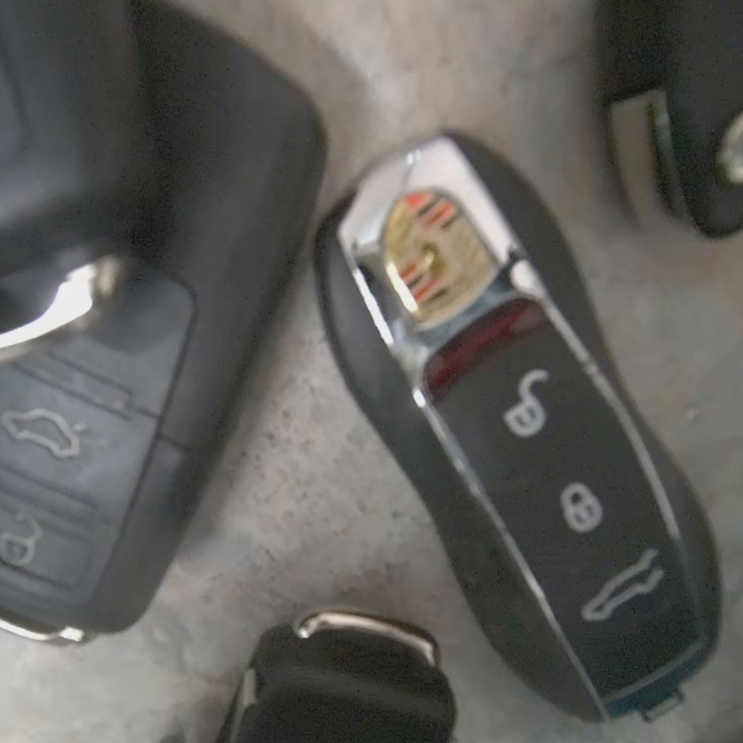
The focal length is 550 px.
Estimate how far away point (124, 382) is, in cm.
6.1
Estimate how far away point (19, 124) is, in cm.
4.1
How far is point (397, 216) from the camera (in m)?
0.060
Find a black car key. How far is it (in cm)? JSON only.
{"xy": [465, 338], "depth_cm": 6.2}
